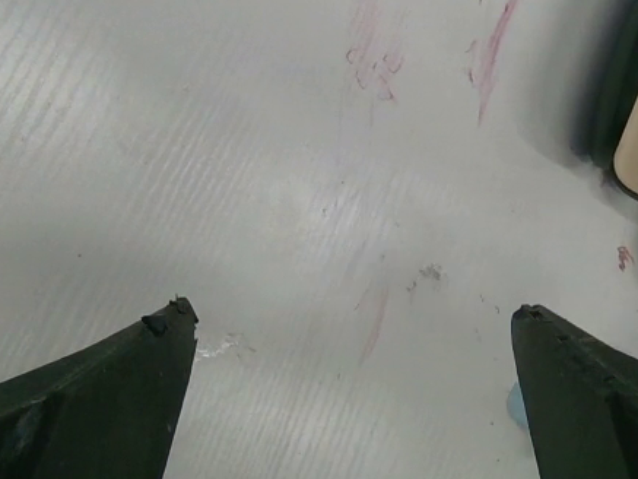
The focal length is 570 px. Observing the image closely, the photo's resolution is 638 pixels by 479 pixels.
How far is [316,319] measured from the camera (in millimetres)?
254

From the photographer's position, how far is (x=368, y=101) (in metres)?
0.26

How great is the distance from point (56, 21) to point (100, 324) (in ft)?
0.36

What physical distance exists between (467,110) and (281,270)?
4.86 inches

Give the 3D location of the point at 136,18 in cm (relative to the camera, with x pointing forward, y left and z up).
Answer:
(21.8, 6.7, 8.1)

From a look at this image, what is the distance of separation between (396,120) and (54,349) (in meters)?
0.17

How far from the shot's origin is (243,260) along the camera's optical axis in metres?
0.24

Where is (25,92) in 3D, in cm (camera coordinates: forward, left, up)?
(20.6, 10.0, 5.0)

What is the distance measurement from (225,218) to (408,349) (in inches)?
4.28

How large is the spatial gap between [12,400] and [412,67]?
8.79 inches

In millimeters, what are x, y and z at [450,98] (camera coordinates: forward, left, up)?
(275, -64, 69)

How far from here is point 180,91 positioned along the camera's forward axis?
0.23 meters

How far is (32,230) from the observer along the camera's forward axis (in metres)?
0.21

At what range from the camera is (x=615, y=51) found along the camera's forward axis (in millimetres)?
290

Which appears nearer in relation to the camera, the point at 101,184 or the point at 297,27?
the point at 101,184

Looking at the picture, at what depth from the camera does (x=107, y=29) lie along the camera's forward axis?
21.5 centimetres

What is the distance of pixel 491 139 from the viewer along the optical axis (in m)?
0.29

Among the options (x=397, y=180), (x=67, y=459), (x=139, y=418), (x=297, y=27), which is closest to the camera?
(x=67, y=459)

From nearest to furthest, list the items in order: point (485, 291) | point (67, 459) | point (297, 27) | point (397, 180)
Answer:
point (67, 459) → point (297, 27) → point (397, 180) → point (485, 291)

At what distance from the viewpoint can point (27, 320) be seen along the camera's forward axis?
211mm

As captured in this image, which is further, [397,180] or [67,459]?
[397,180]

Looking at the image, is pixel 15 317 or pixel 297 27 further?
pixel 297 27

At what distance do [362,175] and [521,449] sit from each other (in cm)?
18.0
